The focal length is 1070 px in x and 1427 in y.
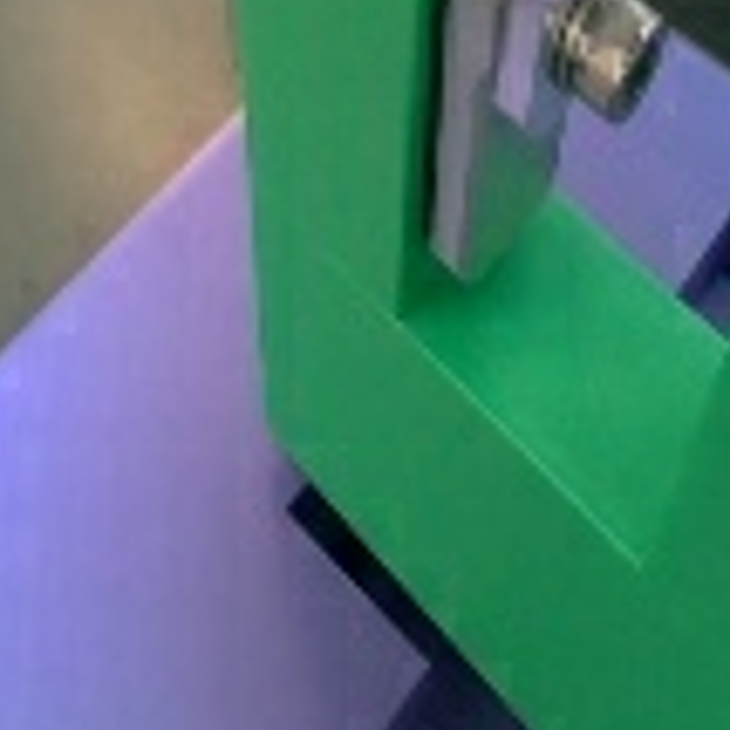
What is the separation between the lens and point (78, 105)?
321mm

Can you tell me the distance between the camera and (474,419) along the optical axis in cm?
14.8

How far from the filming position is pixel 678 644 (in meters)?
0.138

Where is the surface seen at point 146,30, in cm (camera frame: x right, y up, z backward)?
(-7.0, 8.0, -33.5)

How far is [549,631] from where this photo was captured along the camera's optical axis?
0.528 feet

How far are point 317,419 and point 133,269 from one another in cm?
6.3

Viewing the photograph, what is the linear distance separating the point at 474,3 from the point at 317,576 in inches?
4.03

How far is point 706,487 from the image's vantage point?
0.119 meters

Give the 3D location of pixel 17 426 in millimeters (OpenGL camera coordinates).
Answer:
(-69, -9, -208)

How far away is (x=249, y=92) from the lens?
147mm

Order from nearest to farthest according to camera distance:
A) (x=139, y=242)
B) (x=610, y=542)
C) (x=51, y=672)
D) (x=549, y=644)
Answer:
(x=610, y=542), (x=549, y=644), (x=51, y=672), (x=139, y=242)

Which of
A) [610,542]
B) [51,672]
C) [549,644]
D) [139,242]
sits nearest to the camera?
[610,542]

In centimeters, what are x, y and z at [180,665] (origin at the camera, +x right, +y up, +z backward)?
(-3.2, -3.9, -18.7)

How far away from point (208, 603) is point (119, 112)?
163 millimetres

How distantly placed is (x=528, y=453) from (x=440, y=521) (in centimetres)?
3.0

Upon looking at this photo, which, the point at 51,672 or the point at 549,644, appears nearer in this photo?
the point at 549,644

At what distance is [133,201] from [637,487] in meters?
0.199

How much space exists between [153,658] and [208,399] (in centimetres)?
4.2

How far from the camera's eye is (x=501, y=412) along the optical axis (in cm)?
14.5

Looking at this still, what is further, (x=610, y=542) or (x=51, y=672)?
(x=51, y=672)

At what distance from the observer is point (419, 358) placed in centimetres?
15.0

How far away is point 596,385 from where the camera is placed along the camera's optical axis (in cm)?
14.7

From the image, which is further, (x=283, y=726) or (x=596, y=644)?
(x=283, y=726)
